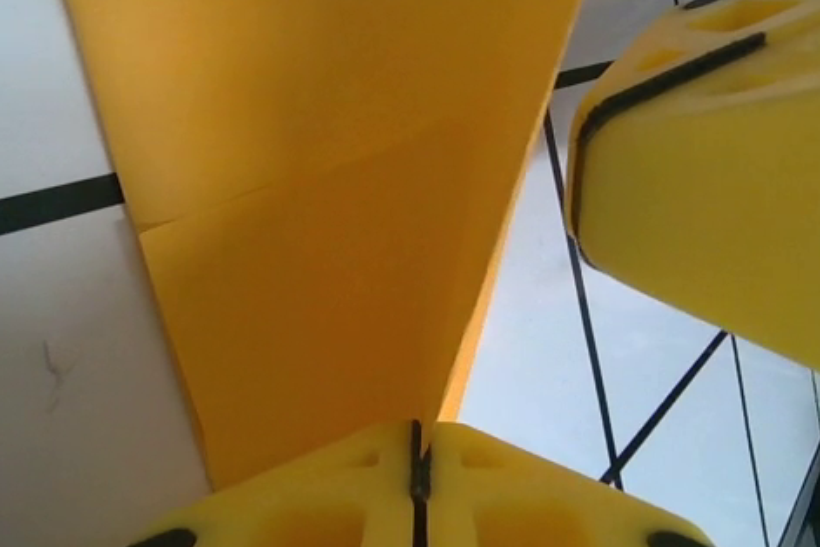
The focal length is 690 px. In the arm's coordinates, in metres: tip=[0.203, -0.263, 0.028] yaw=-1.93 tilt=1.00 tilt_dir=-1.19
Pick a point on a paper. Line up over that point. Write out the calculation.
Paper: at (328, 96)
Going straight down, the gripper lands at: (325, 437)
Offset right in the picture ≈ 0.000 m
Offset up in the picture ≈ 0.054 m
Picture right, in the arm's axes = (cos(yaw), sin(yaw)) = (cos(-1.93), sin(-1.93)) = (-0.352, -0.936)
Picture up, in the arm's axes = (-sin(yaw), cos(yaw)) = (0.936, -0.352)
Move = offset right · picture right + offset up · picture up = 0.000 · (-0.352, -0.936) + 0.054 · (0.936, -0.352) = (0.051, -0.019) m
New position = tip + move = (0.203, -0.263) + (0.051, -0.019) = (0.254, -0.282) m
Distance to move = √(0.051² + (-0.019)²) = 0.054 m
Lined up before moving (within 0.02 m)? 0.054 ≥ 0.02, so no
